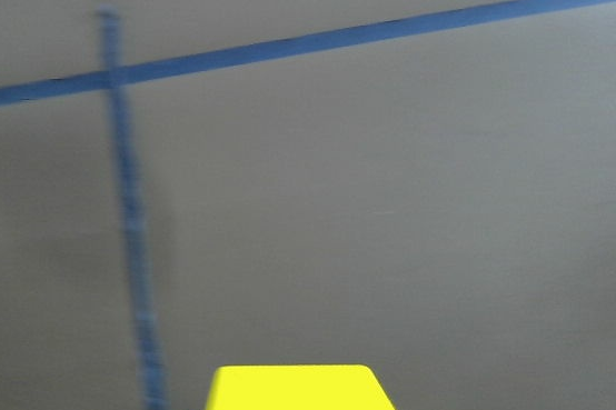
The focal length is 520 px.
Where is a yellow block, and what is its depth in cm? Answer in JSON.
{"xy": [251, 396], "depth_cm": 13.1}
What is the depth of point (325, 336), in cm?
27.1
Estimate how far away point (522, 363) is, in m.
0.28
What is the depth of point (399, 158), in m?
0.27
